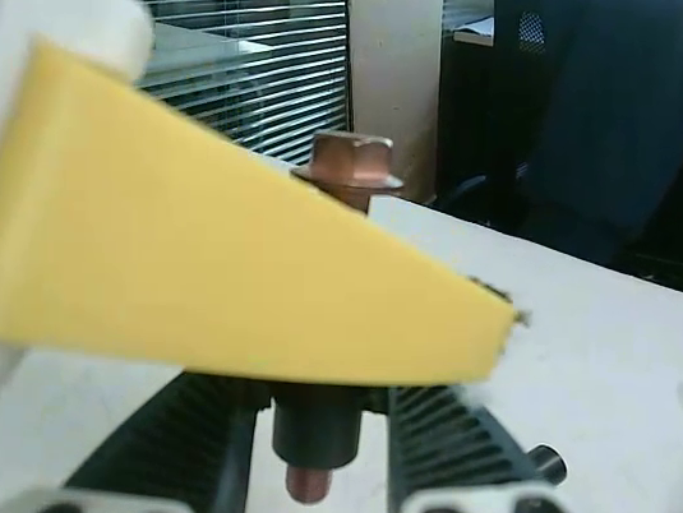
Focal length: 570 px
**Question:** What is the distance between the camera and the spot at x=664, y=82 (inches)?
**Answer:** about 21.2 inches

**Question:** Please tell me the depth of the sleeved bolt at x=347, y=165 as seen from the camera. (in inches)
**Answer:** about 4.2 inches

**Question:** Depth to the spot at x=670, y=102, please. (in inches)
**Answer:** about 21.6 inches

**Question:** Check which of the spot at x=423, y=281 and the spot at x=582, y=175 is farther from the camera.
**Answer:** the spot at x=582, y=175

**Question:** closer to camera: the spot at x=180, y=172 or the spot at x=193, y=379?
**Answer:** the spot at x=180, y=172

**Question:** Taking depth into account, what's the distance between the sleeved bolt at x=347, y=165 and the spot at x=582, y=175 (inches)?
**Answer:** about 22.4 inches

